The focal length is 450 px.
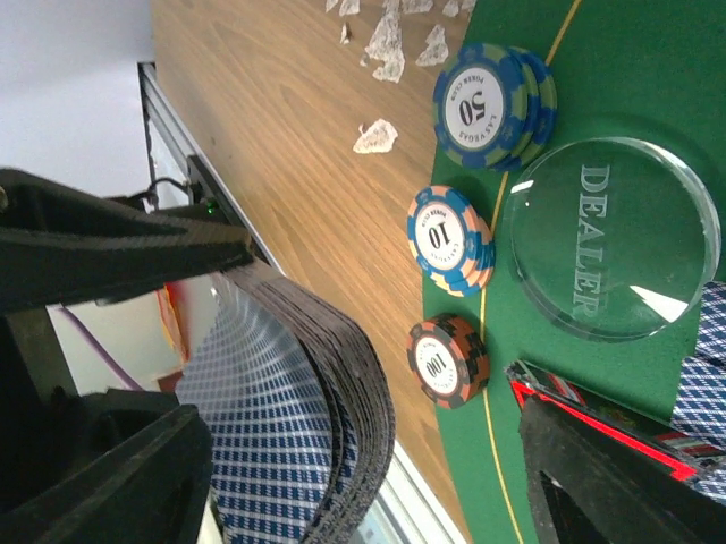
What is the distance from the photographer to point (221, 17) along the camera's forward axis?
335 mm

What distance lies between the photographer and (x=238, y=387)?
113mm

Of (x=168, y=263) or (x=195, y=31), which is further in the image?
(x=195, y=31)

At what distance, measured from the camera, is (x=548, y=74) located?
0.133 m

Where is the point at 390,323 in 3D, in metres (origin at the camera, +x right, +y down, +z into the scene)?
(0.014, 0.027, 0.245)

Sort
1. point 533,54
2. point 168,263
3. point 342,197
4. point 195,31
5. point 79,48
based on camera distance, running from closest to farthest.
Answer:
1. point 168,263
2. point 533,54
3. point 342,197
4. point 195,31
5. point 79,48

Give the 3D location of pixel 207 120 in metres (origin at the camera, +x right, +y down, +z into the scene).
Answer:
(-0.150, -0.146, 0.421)

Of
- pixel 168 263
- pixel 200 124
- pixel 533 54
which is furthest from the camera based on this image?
pixel 200 124

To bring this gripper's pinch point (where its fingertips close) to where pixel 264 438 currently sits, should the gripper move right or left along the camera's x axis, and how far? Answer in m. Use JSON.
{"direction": "left", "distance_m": 0.023}

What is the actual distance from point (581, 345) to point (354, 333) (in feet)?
0.331

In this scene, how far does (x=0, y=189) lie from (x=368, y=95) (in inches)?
6.01

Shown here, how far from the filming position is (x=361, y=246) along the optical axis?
0.822 ft

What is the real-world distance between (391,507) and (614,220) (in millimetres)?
252

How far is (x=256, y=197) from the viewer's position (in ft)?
1.196

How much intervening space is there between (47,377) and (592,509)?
157 mm

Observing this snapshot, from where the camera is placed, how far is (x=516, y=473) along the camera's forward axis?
0.618 feet

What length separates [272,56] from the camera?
11.14 inches

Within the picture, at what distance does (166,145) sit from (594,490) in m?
0.613

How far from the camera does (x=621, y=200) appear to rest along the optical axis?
0.121 meters

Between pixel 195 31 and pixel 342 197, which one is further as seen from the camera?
pixel 195 31

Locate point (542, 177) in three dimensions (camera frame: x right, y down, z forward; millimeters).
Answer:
(55, -30, 137)

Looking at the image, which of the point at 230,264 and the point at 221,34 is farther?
the point at 221,34

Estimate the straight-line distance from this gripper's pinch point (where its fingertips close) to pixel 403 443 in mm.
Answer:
185

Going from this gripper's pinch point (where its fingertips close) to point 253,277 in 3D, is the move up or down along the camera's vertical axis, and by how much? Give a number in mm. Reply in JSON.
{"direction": "up", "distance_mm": 32}

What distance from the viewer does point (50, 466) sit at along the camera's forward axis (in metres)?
0.129

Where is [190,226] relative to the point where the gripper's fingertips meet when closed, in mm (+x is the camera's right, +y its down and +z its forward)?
(-47, -46, 22)

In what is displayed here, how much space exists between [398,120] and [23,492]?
18.7 cm
